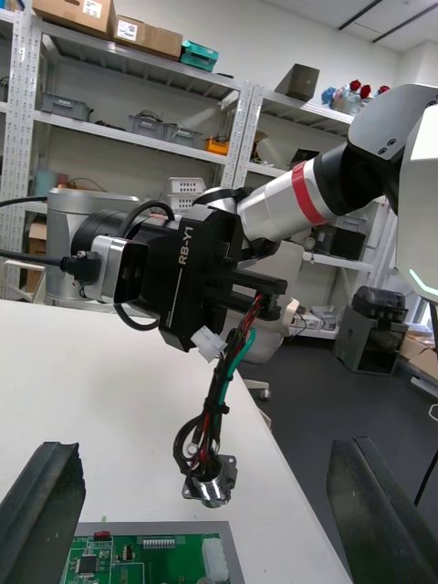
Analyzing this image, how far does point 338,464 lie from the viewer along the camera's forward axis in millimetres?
106

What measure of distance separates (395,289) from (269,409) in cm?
235.9

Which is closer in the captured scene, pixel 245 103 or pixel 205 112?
pixel 245 103

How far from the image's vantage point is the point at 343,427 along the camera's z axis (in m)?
2.360

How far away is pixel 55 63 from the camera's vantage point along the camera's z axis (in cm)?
264.2

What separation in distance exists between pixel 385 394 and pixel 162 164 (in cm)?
267.6

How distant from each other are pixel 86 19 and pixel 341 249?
109.09 inches

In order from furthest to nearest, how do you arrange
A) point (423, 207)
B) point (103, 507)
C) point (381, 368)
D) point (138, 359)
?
point (381, 368), point (138, 359), point (103, 507), point (423, 207)

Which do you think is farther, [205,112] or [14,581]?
[205,112]

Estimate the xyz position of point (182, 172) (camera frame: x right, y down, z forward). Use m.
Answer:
(-0.281, -1.012, 3.049)

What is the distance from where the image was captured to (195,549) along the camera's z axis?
0.803 ft

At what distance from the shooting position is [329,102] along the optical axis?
9.914 feet

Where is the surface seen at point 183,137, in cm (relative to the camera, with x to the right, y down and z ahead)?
(-24.7, -118.2, 274.8)

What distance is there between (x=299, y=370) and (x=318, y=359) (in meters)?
0.417

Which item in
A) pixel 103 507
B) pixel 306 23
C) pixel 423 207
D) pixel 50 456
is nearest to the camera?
pixel 50 456

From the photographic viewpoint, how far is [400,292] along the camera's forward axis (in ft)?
12.759

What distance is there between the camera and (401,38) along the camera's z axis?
9.907ft

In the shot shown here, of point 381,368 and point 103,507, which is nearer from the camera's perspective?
point 103,507

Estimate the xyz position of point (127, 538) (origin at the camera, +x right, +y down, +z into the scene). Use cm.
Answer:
(-6.0, 16.9, 24.0)

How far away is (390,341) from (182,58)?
3.076 meters

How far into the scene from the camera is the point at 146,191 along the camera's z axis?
3.020 meters

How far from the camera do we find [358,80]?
294.8 centimetres

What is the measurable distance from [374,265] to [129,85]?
2.873 m
